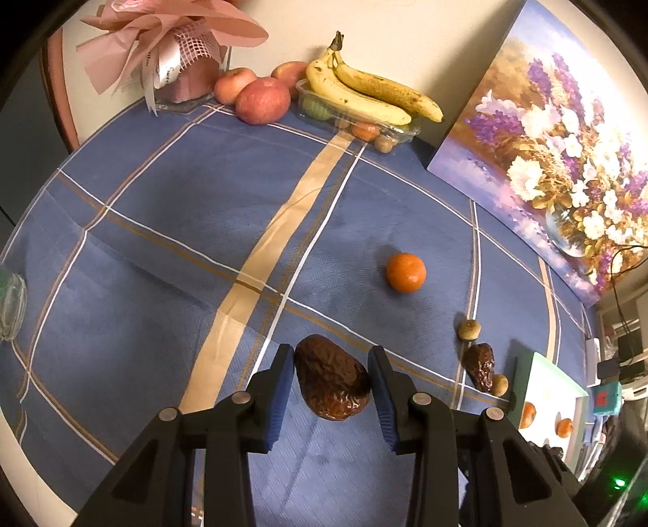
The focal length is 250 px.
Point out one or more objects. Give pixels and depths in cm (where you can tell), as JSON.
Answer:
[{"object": "flower painting", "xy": [559, 154]}, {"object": "back wall stand bananas", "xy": [365, 91], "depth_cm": 28.0}, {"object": "glass dish", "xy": [12, 304]}, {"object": "wrinkled brown date", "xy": [332, 383], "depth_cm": 10.3}, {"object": "pink bouquet", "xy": [174, 53]}]

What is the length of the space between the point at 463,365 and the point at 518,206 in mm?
297

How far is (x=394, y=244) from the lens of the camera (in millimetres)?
257

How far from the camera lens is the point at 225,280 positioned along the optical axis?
19.7cm

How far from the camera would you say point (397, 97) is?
269 millimetres

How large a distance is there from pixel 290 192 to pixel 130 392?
0.807 feet

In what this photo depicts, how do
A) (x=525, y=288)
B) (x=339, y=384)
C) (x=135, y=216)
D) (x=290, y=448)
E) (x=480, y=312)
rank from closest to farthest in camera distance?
(x=339, y=384) → (x=290, y=448) → (x=135, y=216) → (x=480, y=312) → (x=525, y=288)

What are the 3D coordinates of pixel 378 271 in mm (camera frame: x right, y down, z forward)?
(49, -13, 239)

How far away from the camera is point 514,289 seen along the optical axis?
0.29 metres

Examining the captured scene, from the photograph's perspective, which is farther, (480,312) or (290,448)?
(480,312)

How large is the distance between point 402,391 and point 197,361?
15.5 cm

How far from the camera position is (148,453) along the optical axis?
4.6cm

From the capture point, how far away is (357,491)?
0.511 ft

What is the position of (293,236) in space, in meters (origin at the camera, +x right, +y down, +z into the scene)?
(-0.032, -0.046, 0.229)

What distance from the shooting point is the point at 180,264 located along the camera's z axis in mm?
191

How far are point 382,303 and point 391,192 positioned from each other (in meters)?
0.15

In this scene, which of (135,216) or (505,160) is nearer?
(135,216)

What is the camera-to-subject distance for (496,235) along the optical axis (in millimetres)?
327
